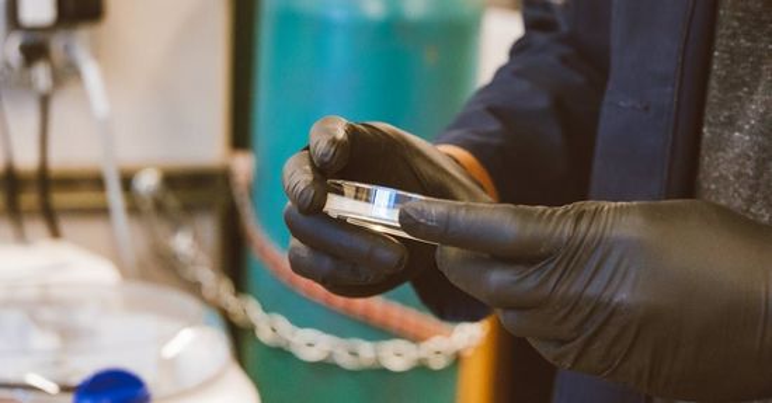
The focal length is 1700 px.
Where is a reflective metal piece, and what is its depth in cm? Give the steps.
Location: (368, 205)
Endpoints: (327, 195), (423, 240)
Span in pixels = √((423 − 327)² + (240 − 195)²) = 106 px
True span ≈ 4.8 cm
Distance from the camera = focal length × true span ÷ span in pixels = 1700 × 4.8 ÷ 106 = 77.0 cm
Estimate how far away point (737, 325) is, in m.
0.73
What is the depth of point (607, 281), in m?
0.72
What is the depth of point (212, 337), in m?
1.00
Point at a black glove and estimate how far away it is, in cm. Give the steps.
Location: (362, 246)
Endpoints: (312, 128), (447, 318)
Span in pixels = √((447 − 312)² + (318 − 128)²) = 233 px
True span ≈ 11.7 cm
Distance from the camera = focal length × true span ÷ span in pixels = 1700 × 11.7 ÷ 233 = 85.4 cm
